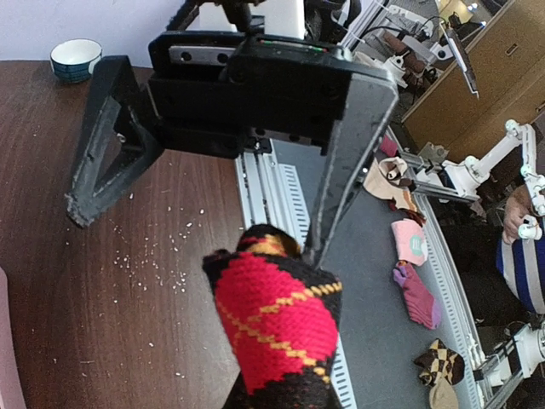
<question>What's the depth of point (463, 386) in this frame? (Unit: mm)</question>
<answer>Estimated at 478mm.</answer>
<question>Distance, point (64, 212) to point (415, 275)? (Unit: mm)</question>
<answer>Looks like 647mm.</answer>
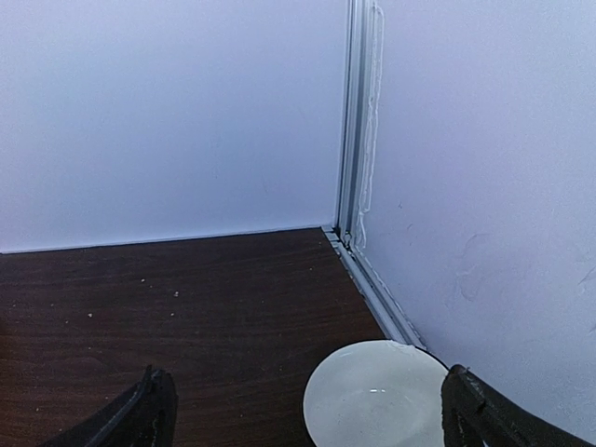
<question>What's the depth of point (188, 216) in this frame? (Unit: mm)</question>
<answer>Estimated at 486mm.</answer>
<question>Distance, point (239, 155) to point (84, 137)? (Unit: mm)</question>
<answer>Looks like 249mm.</answer>
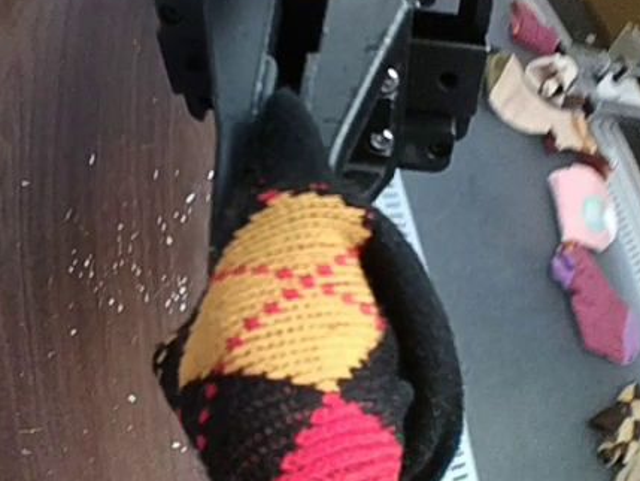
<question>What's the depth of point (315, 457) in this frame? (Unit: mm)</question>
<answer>Estimated at 62mm.</answer>
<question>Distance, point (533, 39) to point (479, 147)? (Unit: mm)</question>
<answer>Looks like 265mm.</answer>
